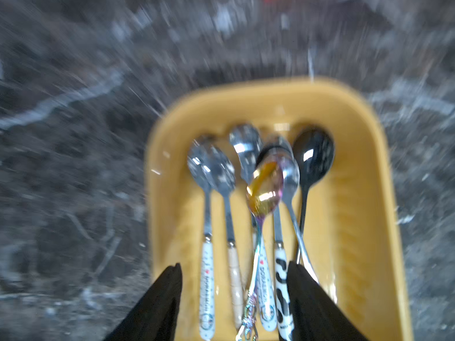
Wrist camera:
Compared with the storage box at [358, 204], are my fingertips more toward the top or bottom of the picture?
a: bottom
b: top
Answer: a
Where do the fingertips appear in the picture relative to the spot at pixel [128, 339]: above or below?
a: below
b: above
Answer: b
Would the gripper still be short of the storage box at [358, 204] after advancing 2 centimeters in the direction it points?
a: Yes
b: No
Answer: a
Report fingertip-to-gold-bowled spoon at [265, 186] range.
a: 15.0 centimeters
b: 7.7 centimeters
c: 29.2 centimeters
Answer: b
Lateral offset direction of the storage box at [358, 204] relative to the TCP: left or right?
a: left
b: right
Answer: b
